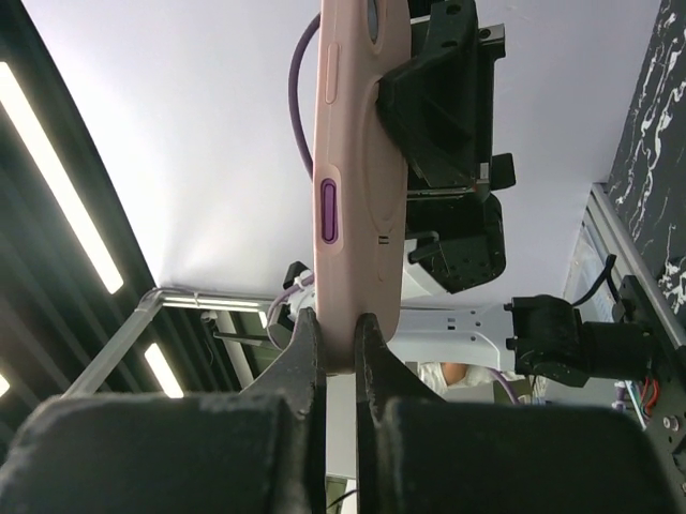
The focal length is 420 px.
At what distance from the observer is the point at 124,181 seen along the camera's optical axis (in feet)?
2.79

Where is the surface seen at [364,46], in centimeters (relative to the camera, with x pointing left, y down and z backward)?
(-0.6, -7.3, -14.1)

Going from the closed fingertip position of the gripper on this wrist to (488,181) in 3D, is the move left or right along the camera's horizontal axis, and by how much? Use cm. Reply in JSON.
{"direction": "right", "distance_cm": 7.4}

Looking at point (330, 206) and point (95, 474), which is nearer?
point (95, 474)

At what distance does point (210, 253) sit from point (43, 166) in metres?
1.40

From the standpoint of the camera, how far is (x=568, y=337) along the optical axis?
1.426 ft

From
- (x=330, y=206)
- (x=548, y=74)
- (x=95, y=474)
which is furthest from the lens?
(x=548, y=74)

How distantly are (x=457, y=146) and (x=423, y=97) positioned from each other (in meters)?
0.04

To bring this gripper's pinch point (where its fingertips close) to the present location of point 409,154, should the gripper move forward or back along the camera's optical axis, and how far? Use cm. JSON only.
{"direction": "forward", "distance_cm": 2.6}

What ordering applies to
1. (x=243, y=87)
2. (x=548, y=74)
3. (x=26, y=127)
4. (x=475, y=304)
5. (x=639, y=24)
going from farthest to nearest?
(x=26, y=127) → (x=475, y=304) → (x=243, y=87) → (x=548, y=74) → (x=639, y=24)

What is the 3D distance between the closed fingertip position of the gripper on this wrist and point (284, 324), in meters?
0.32

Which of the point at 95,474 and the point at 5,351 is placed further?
the point at 5,351

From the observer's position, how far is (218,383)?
3459mm

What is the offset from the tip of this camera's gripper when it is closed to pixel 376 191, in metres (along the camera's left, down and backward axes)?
(-0.012, -0.045, -0.004)

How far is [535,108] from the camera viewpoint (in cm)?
60.8

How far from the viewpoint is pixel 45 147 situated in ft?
5.93

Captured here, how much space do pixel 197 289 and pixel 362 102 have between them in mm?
952

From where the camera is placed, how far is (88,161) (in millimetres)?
2109

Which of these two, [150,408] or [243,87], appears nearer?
[150,408]

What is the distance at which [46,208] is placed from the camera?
1.88m

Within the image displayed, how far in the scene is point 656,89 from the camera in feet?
1.55

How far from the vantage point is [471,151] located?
0.20 m

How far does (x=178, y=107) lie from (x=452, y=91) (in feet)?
2.13

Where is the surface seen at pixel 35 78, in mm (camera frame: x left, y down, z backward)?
(1356, -797, -1808)

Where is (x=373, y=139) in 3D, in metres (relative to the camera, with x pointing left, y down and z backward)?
(-0.009, -0.043, -0.149)

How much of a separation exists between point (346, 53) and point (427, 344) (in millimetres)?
389

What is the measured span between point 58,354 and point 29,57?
1.33 meters
